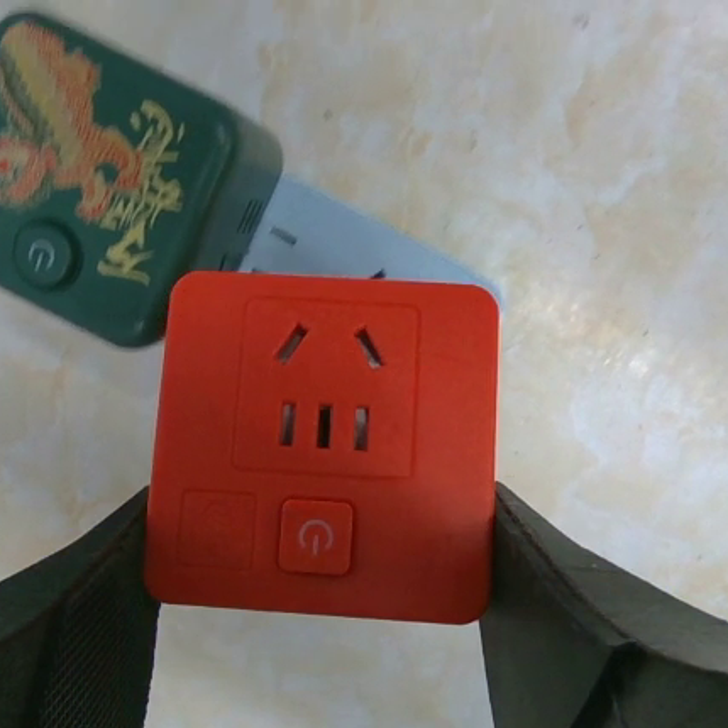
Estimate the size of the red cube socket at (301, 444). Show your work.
Actual span ≈ 5.8 cm
Opposite edges: (157, 437), (493, 455)
Apparent span = √((493 - 157)² + (455 - 437)²) = 336 px
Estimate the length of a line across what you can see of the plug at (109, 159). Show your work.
Actual span ≈ 5.4 cm
Opposite edges: (38, 303), (155, 69)
Apparent span = √((155 - 38)² + (303 - 69)²) = 262 px
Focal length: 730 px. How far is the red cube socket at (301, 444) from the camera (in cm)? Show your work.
Distance = focal length · actual span / apparent span = 730 · 5.8 / 336 = 12.6 cm
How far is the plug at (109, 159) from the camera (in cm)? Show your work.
Distance = focal length · actual span / apparent span = 730 · 5.4 / 262 = 15.0 cm
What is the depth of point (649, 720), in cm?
6.9
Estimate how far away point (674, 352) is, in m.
0.23
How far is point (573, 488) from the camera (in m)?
0.24
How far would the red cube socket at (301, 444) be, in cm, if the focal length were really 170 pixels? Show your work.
Distance = focal length · actual span / apparent span = 170 · 5.8 / 336 = 2.9 cm
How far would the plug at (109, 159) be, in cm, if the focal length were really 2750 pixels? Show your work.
Distance = focal length · actual span / apparent span = 2750 · 5.4 / 262 = 56.7 cm
